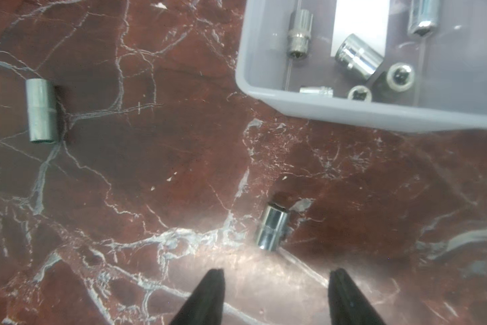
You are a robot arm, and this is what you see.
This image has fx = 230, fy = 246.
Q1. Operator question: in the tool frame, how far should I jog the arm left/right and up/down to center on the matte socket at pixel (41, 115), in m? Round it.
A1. left by 0.19 metres, then up by 0.03 metres

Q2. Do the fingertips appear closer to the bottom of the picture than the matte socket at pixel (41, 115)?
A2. yes

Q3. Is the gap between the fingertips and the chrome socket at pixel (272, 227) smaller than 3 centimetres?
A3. no

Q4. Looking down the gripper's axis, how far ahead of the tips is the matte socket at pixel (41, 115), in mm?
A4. 109 millimetres

